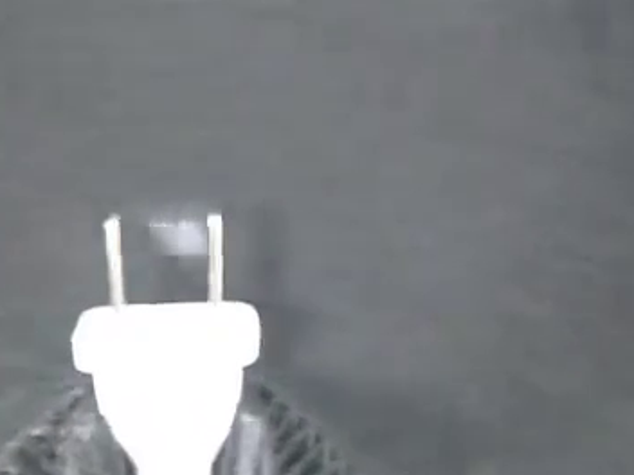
I'm wondering how far the spot at pixel (472, 427) is from the smooth white plug seen at (166, 357). [inches] Tell me briefly.
Somewhere around 2.1 inches.
Which sits in front relative to the camera, the spot at pixel (472, 427) or the smooth white plug seen at (166, 357)? Tell me briefly.
The smooth white plug seen at (166, 357), it seems.
Any idea how far the spot at pixel (611, 51) is from the spot at pixel (6, 423)? [inches] Answer in a sentence.
It comes to 4.1 inches.
